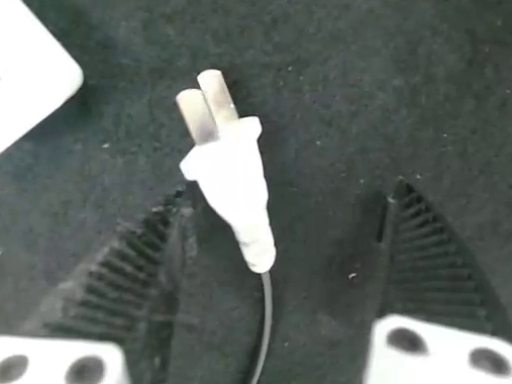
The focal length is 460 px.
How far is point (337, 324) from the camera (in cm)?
15.2
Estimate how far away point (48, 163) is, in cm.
11.6
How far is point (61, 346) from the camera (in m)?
0.07
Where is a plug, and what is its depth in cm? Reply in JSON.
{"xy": [229, 173], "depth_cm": 10.7}
